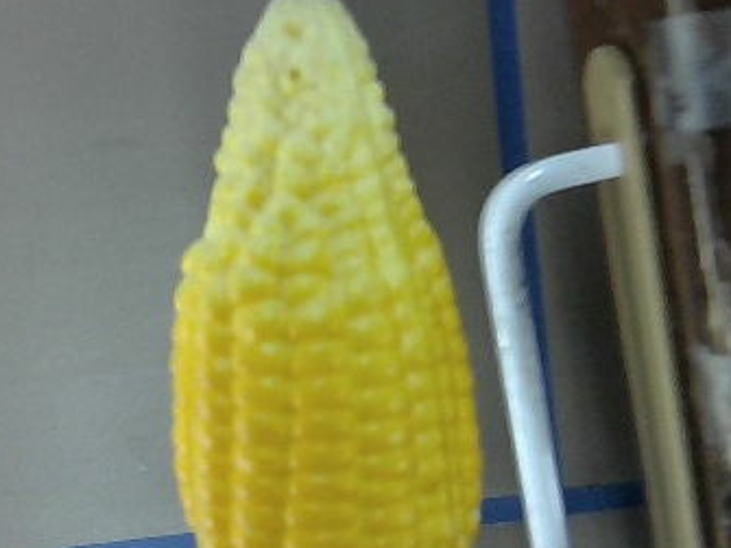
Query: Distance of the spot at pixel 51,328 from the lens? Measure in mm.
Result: 373 mm
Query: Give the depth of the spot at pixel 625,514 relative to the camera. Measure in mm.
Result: 394 mm
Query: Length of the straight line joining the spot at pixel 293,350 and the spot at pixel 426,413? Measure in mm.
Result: 19 mm
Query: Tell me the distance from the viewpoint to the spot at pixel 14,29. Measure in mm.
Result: 362 mm
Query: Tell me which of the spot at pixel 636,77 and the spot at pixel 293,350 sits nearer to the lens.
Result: the spot at pixel 293,350
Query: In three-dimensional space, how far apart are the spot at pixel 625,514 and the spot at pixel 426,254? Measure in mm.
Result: 288 mm
